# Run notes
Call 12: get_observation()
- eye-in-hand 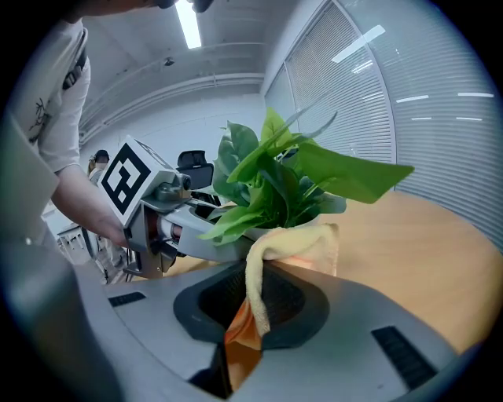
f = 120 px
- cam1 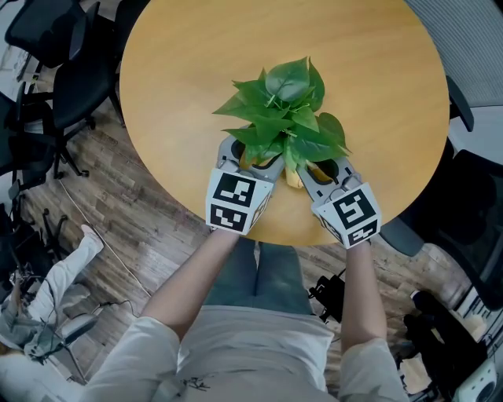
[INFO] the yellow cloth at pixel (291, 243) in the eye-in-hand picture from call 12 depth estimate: 10.2 cm.
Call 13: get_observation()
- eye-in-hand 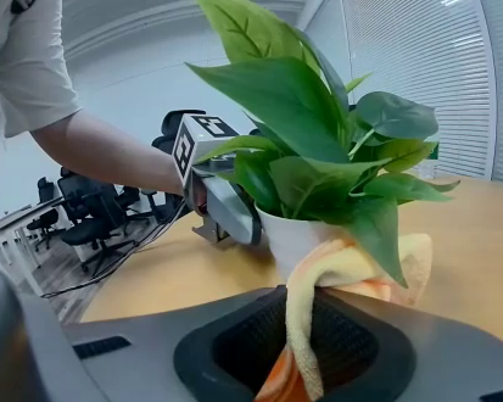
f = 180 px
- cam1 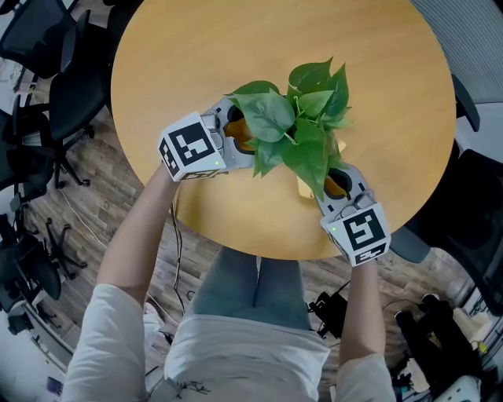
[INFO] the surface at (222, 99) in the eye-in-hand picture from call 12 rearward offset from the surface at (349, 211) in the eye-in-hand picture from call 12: 189.0 cm.
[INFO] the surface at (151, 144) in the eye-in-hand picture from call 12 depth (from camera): 226.4 cm.
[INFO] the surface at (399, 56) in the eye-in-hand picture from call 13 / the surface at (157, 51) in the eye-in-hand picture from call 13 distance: 320.3 cm.
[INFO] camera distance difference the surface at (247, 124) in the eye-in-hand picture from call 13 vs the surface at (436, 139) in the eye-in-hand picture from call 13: 216.8 cm.
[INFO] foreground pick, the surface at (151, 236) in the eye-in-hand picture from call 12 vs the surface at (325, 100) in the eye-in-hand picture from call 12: The surface at (151, 236) in the eye-in-hand picture from call 12.
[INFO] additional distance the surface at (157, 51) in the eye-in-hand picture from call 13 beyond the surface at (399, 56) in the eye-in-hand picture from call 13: 165.6 cm.
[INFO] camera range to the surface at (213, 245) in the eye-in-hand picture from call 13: 30.5 cm.
